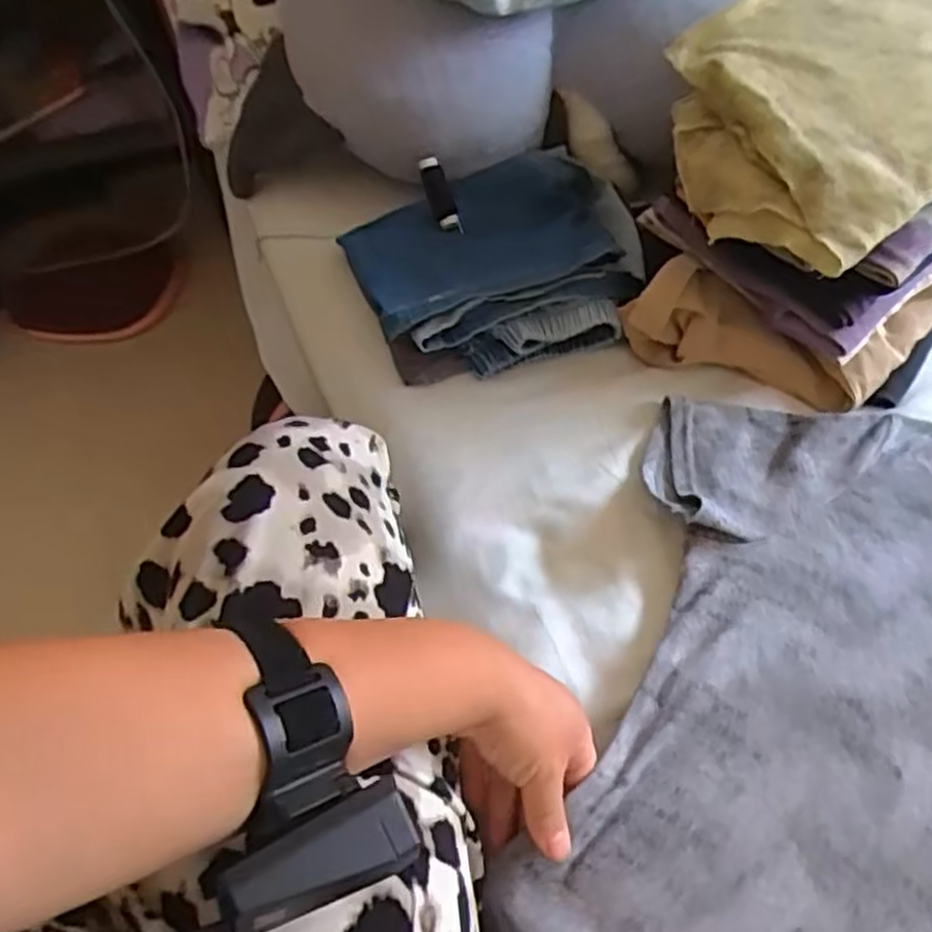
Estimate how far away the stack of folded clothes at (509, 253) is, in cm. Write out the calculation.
Edge pixels: (377, 320), (633, 222)
Physical size ≈ 22.4 cm
Size in the image = √((633 − 377)² + (320 − 222)²) = 274 px
Focal length ≈ 790 px
Depth = focal length × physical size ÷ size in the image = 790 × 22.4 ÷ 274 = 64.6 cm
